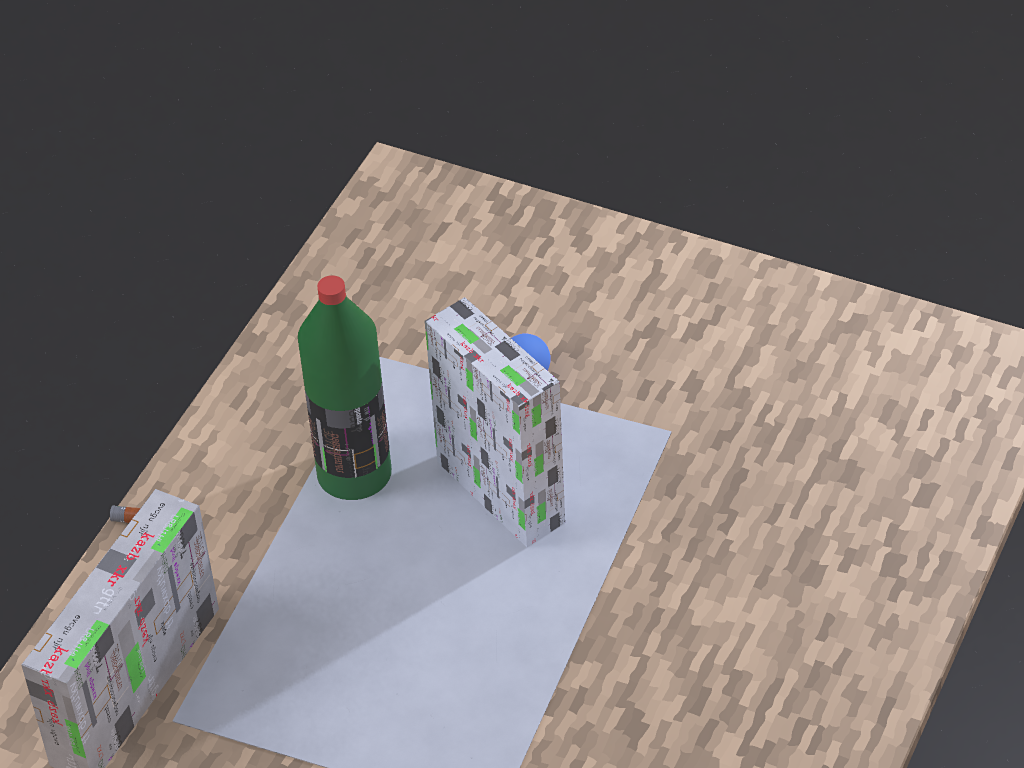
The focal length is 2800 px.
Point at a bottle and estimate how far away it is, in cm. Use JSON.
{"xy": [344, 395], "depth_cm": 311.8}
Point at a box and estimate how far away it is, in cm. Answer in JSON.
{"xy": [122, 634], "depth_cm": 294.7}
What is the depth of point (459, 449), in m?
3.209
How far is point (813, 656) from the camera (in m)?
3.075
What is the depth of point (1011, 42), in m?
4.919
